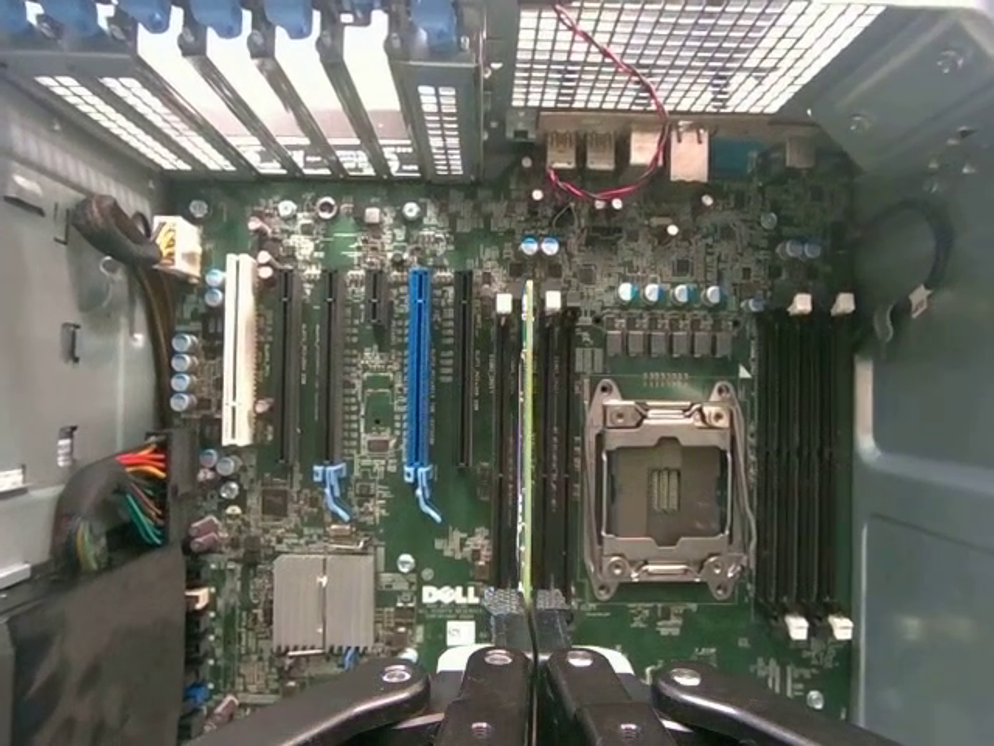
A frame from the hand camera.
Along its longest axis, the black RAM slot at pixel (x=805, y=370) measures 14.0 cm.
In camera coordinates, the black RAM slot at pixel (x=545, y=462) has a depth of 28.9 cm.
